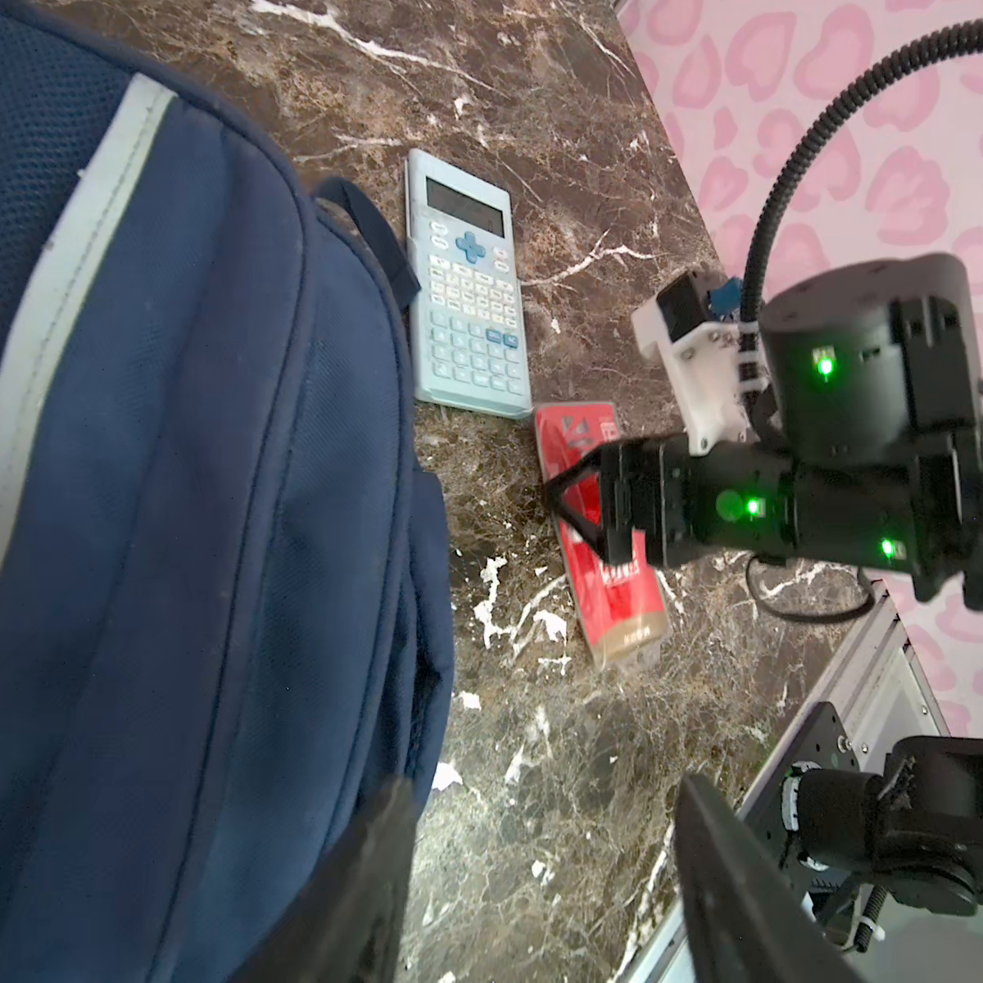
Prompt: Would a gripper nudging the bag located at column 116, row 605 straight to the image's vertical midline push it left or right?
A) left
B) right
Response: B

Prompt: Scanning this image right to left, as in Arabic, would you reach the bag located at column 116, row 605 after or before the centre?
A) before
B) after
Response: B

